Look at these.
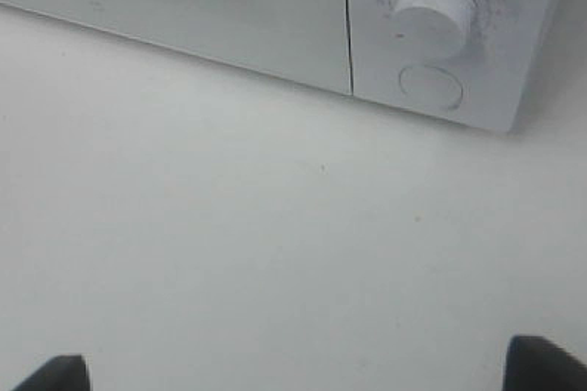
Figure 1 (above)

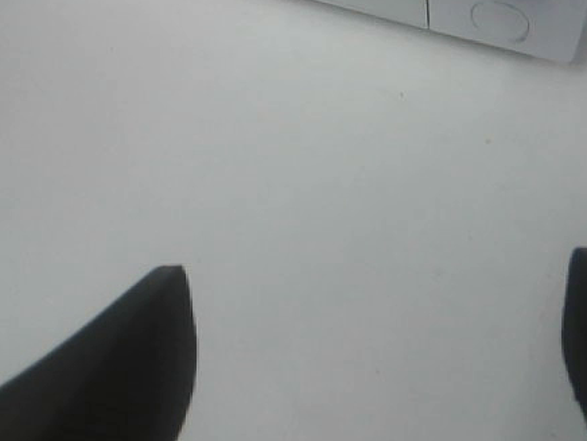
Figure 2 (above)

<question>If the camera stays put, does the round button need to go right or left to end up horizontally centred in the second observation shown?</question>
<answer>Left</answer>
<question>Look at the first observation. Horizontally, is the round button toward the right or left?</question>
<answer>Right</answer>
